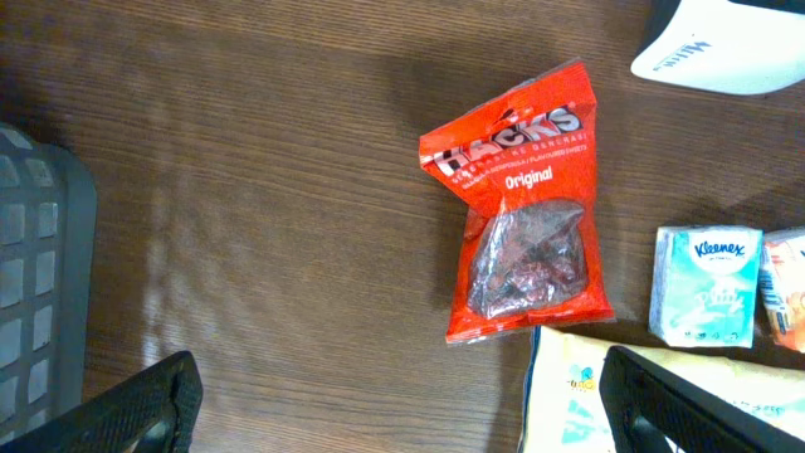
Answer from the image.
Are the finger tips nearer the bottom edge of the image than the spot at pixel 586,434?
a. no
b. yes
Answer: a
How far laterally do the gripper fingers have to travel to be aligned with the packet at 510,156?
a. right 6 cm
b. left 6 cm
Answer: a
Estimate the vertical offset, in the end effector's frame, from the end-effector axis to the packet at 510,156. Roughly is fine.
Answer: Up 1 cm.
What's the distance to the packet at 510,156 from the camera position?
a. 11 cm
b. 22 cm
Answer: b
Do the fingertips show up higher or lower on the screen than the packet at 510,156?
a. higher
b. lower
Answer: b
